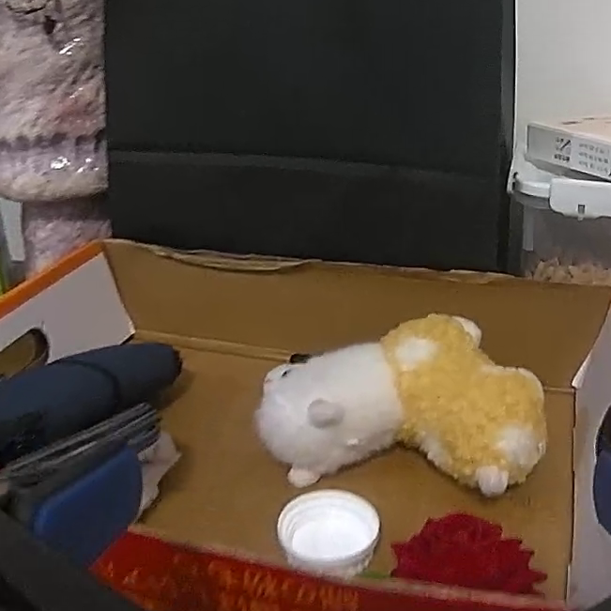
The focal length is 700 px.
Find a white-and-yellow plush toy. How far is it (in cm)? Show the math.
Pixel: (422, 389)
Opposite edges: (263, 395), (543, 409)
Span in pixels = sqrt((543 - 263)^2 + (409 - 395)^2) = 280 px
True span ≈ 12.9 cm
Depth = focal length * true span / span in pixels = 700 * 12.9 / 280 = 32.2 cm
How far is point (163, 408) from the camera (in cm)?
38.0
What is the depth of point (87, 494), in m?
0.104
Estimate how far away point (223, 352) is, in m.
0.435
